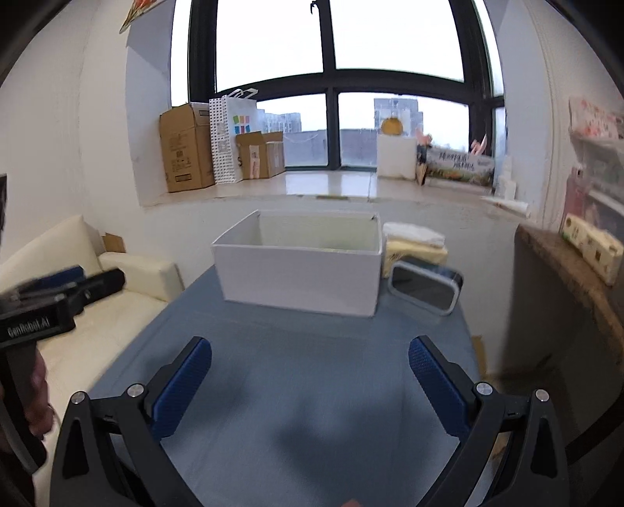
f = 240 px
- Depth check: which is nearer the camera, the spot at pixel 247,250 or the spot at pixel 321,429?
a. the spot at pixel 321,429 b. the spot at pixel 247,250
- a
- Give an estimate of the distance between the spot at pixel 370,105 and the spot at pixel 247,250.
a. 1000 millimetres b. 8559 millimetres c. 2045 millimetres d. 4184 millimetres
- a
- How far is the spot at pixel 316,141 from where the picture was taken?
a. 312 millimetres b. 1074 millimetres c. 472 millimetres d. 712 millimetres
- b
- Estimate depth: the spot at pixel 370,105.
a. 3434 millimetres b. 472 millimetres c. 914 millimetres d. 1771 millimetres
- c
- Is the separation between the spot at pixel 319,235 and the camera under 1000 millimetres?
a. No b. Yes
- b
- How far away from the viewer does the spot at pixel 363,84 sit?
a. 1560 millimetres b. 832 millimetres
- b
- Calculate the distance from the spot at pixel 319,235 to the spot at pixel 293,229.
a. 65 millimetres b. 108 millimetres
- a
